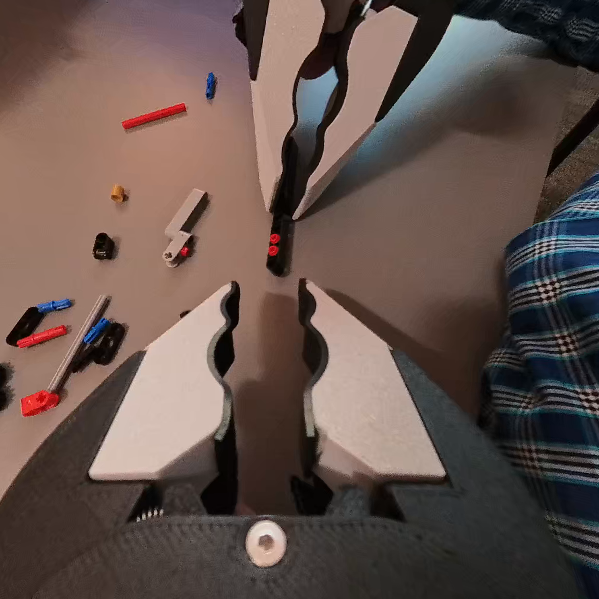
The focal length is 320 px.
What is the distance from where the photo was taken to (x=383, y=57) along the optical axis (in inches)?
6.27

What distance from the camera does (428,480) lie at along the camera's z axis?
0.206ft

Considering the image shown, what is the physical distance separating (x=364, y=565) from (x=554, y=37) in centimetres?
34.1

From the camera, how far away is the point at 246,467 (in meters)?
0.142

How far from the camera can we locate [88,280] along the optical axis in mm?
178

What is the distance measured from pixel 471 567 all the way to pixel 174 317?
0.520 ft

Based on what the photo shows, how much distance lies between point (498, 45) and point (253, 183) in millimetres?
234

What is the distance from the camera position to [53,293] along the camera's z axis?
0.570 feet

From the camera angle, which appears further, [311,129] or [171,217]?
[311,129]

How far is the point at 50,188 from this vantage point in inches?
8.12

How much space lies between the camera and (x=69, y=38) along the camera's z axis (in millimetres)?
278

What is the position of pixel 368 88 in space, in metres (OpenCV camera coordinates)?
(0.031, -0.099, 0.164)

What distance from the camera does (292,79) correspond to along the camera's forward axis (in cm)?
15.9

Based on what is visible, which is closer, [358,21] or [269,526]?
[269,526]

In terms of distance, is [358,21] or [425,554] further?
[358,21]

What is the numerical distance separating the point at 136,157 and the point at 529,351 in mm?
249

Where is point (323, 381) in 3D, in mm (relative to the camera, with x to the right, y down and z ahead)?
(5, 21, 83)

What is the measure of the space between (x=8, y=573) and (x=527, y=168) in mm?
294

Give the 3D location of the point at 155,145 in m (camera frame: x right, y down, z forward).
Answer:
(-0.104, -0.109, 0.227)

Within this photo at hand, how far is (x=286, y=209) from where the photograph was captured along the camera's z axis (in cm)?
20.2

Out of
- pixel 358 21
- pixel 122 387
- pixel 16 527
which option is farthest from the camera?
pixel 358 21

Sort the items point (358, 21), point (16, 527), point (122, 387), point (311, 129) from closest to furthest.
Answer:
1. point (16, 527)
2. point (122, 387)
3. point (358, 21)
4. point (311, 129)

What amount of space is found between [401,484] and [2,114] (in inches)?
13.78
